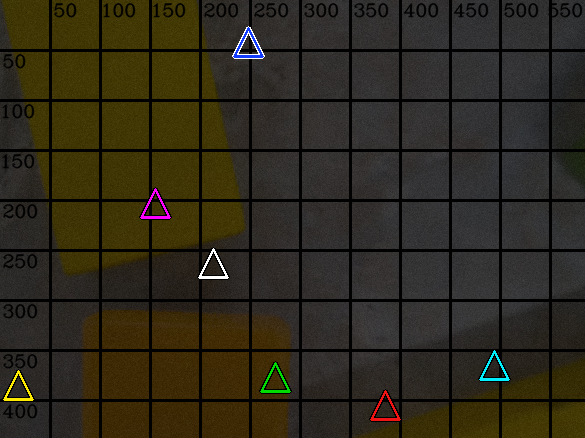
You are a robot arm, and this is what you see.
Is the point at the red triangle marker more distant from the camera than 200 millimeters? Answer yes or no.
no

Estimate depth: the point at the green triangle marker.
76 millimeters

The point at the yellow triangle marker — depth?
98 millimeters

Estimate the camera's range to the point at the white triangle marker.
103 millimeters

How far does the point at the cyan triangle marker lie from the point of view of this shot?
106 millimeters

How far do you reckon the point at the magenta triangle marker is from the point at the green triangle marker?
32 millimeters

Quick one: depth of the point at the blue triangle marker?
106 millimeters

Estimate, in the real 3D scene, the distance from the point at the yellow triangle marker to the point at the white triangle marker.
41 millimeters

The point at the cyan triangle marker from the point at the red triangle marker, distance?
19 millimeters

